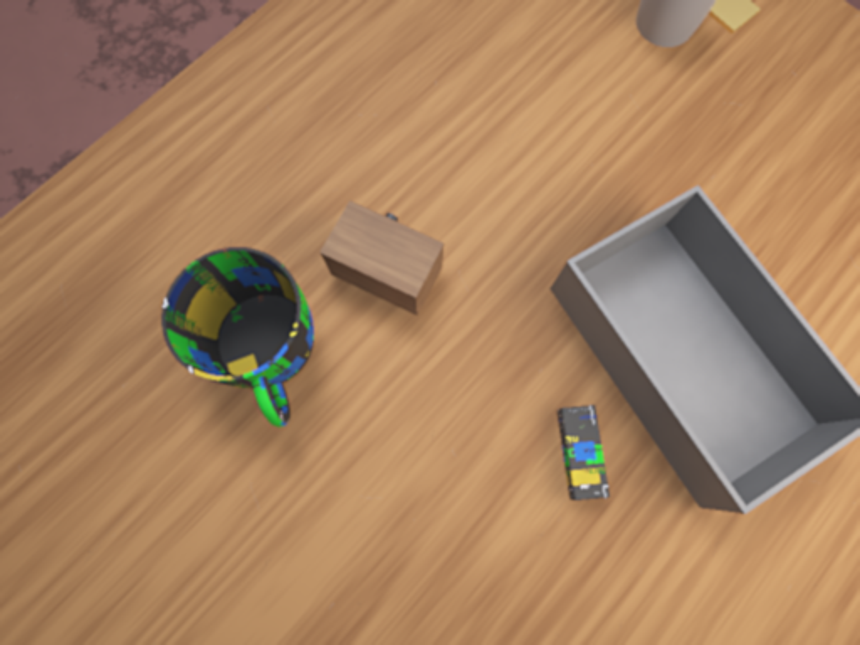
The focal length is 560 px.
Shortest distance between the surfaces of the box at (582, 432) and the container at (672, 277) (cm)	2.6
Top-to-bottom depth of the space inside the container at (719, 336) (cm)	5.5
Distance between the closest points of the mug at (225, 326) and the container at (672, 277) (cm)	17.6
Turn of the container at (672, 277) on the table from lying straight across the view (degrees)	59
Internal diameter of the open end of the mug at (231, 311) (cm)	8.1
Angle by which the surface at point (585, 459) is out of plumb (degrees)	90
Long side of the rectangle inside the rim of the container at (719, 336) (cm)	18.1
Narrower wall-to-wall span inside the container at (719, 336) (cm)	10.3
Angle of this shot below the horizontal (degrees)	75
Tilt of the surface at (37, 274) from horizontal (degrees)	0
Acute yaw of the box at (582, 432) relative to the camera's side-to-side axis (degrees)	85
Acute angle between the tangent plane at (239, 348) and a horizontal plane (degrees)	0
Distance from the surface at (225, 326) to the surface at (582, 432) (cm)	26.9
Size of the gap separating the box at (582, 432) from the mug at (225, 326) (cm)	18.0
